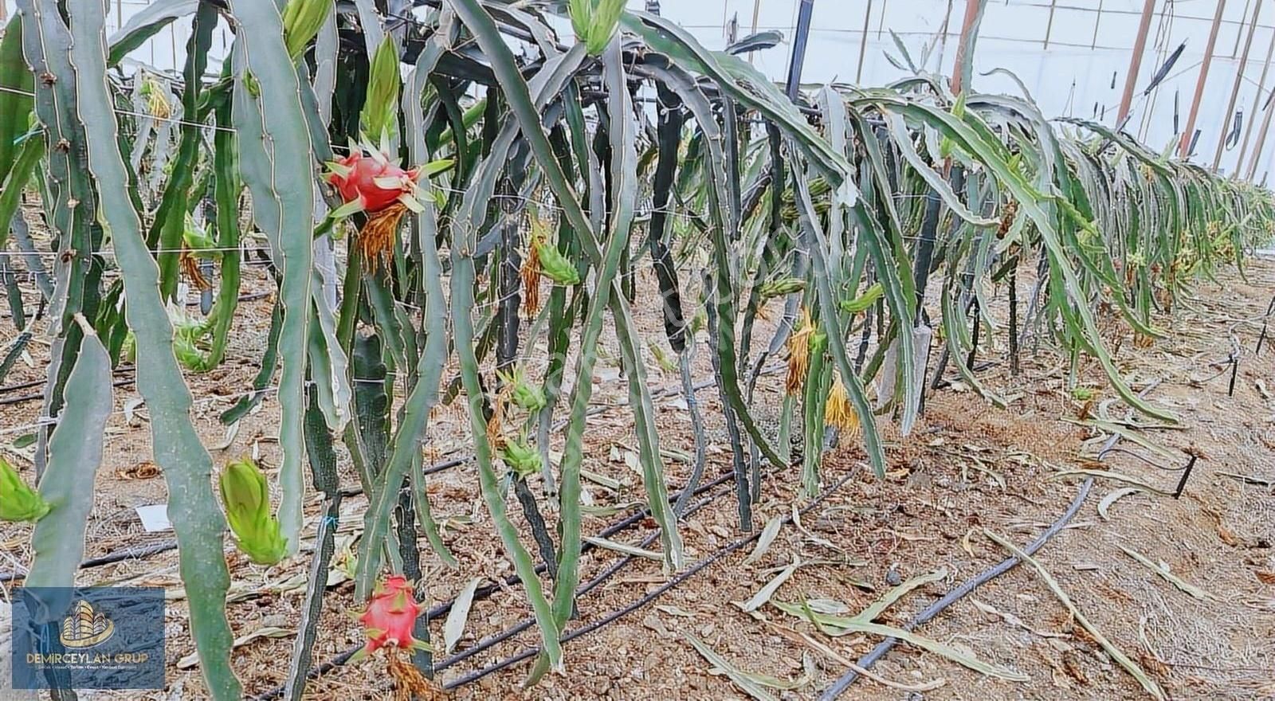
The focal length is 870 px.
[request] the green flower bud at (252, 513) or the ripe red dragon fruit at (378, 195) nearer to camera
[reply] Of the green flower bud at (252, 513) and the ripe red dragon fruit at (378, 195), nearest the camera position is the green flower bud.
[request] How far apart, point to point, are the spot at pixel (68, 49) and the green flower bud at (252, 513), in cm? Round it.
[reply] distance from the spot at pixel (68, 49) to the green flower bud at (252, 513) is roughly 59cm
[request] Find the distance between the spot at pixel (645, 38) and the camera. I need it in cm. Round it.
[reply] The estimated depth of the spot at pixel (645, 38) from the camera is 158cm.
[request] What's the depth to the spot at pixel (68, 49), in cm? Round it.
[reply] Looking through the camera, the spot at pixel (68, 49) is about 101cm away.
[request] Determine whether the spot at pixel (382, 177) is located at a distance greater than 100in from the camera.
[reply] No.
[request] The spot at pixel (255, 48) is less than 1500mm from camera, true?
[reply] Yes.
